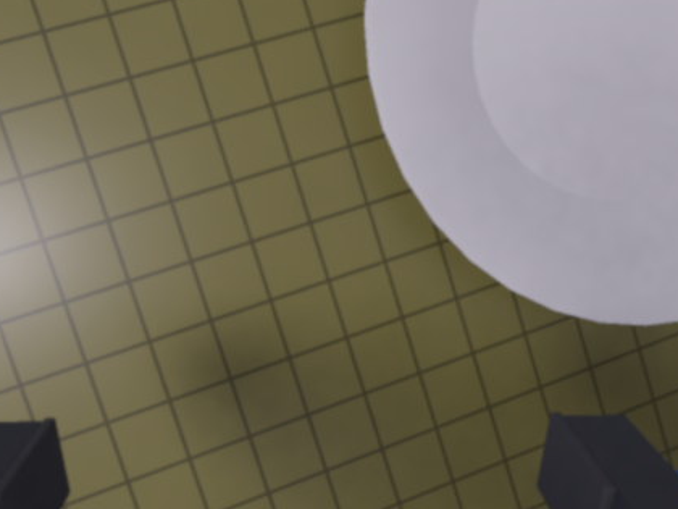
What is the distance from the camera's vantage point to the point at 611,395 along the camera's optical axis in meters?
0.177

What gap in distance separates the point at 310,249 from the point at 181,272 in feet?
0.134

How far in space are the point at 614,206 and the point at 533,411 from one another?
7.5 cm

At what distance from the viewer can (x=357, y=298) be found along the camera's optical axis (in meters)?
0.157

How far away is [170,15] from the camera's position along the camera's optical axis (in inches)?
5.46

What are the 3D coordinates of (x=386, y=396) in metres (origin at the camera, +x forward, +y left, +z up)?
(0.162, -0.015, -0.046)

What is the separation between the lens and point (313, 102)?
14.9cm

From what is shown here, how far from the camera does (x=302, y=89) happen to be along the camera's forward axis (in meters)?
0.148

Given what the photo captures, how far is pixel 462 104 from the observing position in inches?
5.89

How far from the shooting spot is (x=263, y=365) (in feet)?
0.502

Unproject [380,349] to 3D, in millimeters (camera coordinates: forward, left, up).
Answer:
(160, -13, -31)

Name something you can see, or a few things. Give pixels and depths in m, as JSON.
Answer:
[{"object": "plate", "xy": [611, 62], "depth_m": 0.162}]

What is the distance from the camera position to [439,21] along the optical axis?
144 millimetres
